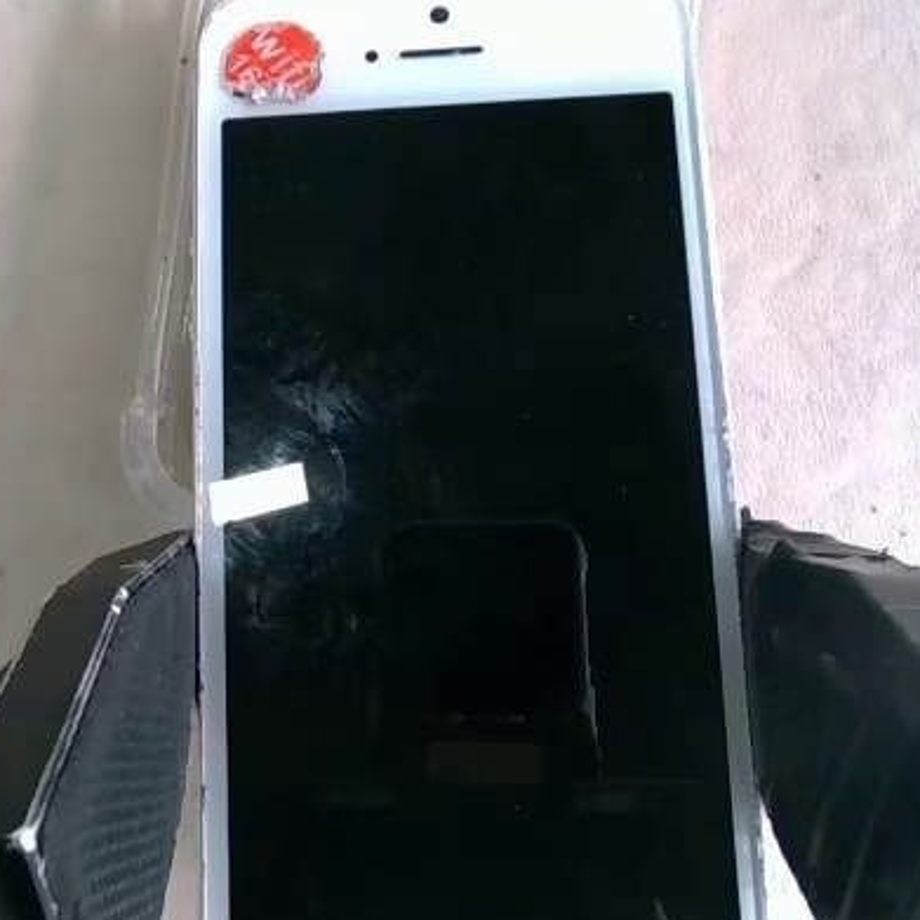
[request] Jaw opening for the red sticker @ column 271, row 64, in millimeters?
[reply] I'd say 11 mm.
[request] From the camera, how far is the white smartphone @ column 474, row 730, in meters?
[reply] I'd say 0.091 m.
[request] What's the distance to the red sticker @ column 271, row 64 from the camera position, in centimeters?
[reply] Depth: 10.5 cm.
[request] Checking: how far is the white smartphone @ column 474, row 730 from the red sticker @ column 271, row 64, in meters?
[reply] approx 0.076 m
